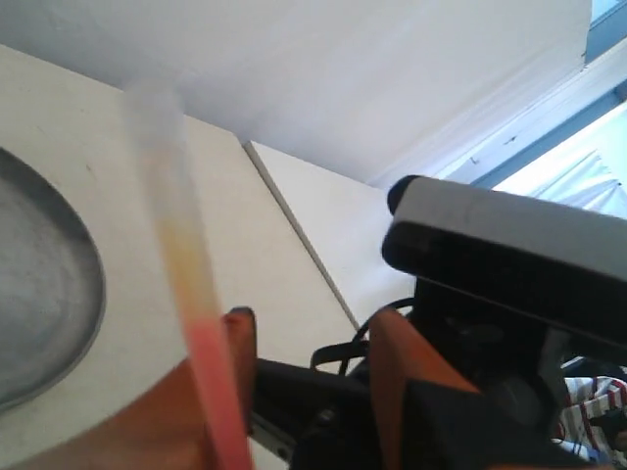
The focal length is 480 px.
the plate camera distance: 39.4 centimetres.
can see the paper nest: No.
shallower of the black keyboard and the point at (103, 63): Not in this picture.
